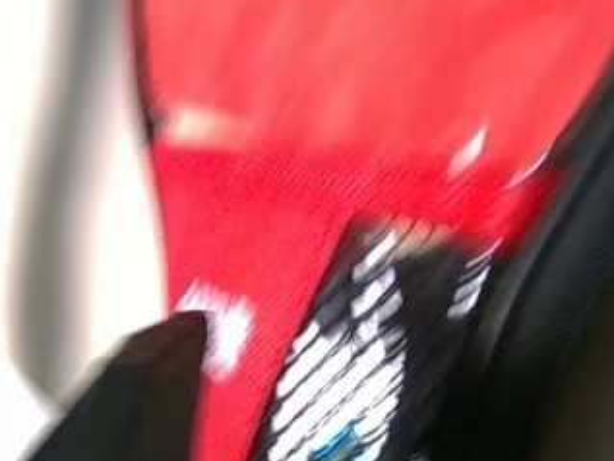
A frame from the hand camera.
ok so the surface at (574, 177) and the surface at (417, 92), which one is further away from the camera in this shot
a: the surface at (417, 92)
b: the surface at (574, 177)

a: the surface at (417, 92)

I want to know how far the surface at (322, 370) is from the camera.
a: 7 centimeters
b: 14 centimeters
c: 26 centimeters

b: 14 centimeters

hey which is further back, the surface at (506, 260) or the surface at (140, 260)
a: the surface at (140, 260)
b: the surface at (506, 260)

a: the surface at (140, 260)

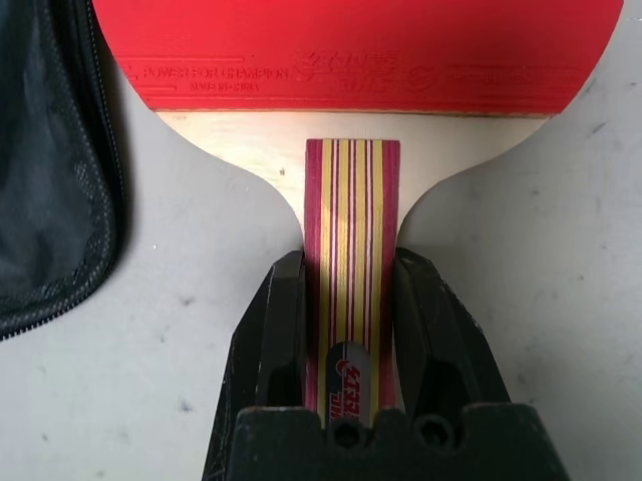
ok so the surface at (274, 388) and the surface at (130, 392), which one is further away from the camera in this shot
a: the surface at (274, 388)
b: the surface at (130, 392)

b: the surface at (130, 392)

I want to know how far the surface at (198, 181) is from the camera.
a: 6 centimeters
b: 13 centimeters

b: 13 centimeters

